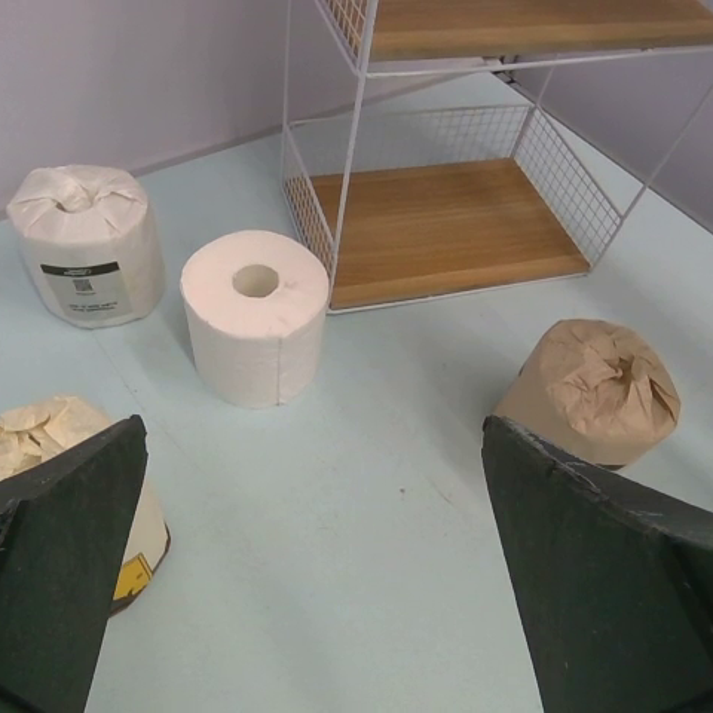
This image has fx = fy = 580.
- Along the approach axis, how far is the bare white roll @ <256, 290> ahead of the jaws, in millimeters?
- 260 mm forward.
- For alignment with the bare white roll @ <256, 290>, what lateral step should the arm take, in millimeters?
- For the bare white roll @ <256, 290>: 47 mm left.
